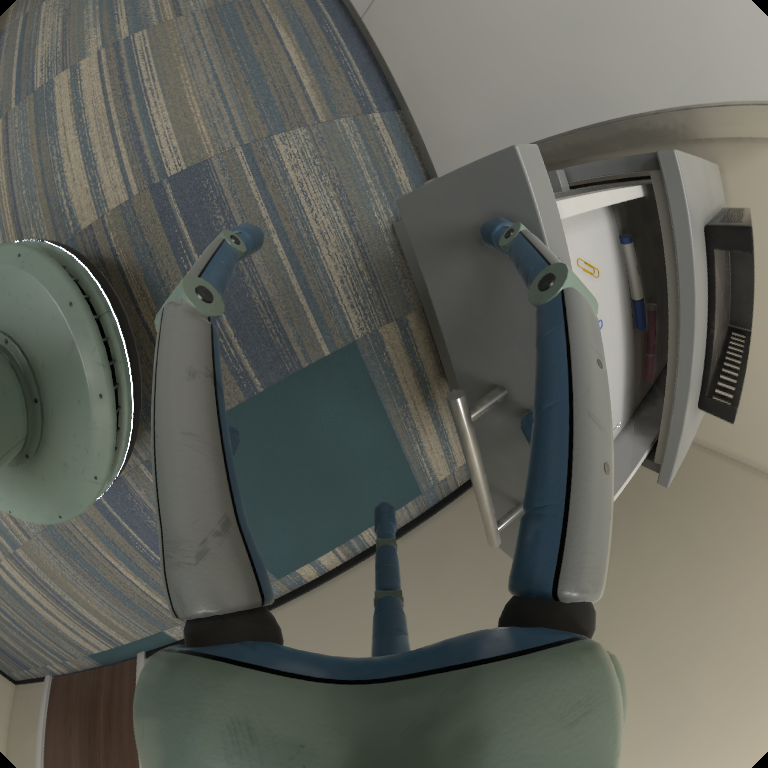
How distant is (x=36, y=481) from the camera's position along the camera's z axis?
24.9 cm

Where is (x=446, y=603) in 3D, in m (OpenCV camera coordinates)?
(0.152, 0.532, 0.641)

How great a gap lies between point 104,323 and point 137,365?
0.09m

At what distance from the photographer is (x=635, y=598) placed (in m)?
0.43

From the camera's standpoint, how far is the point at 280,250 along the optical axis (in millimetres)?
584

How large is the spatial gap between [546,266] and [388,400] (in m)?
0.71

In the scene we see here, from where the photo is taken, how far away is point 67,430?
0.884ft

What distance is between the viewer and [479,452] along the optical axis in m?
0.21

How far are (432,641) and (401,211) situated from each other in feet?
2.63

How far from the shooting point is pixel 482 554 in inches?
28.71

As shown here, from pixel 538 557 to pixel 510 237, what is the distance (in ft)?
0.34

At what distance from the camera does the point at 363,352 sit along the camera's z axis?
0.72 meters

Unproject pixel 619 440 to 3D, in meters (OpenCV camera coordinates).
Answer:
(0.349, 0.084, 0.381)

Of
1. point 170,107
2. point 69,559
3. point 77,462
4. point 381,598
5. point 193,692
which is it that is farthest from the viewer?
point 69,559

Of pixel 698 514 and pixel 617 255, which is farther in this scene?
pixel 698 514

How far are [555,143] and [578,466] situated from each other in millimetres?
607

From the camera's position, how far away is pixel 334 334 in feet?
2.23

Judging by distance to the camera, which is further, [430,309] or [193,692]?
[430,309]

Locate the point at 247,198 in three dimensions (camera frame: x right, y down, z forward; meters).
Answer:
(-0.272, -0.370, 0.525)

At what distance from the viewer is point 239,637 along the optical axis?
0.094 ft

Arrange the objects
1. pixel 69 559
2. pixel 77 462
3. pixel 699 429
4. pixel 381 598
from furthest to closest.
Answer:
pixel 699 429
pixel 69 559
pixel 77 462
pixel 381 598

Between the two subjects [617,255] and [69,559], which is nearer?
[617,255]

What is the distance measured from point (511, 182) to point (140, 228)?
26.03 inches
